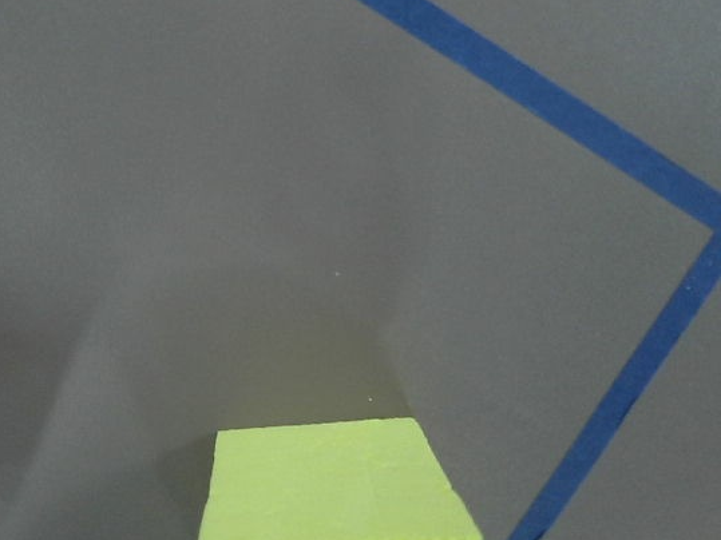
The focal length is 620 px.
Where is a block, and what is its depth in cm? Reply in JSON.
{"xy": [339, 503], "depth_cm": 13.8}
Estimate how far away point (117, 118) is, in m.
0.17
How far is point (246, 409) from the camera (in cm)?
18.6
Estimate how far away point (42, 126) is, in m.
0.17
